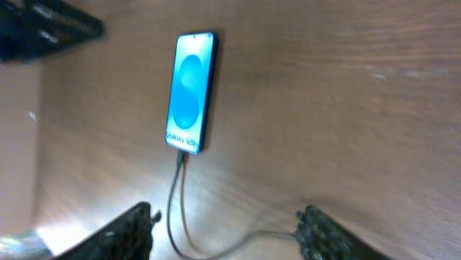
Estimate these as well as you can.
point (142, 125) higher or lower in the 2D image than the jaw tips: higher
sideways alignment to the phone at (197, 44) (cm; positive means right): -4.3
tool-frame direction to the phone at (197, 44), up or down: up
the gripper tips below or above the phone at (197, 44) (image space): below
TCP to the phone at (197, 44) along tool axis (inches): 10.1
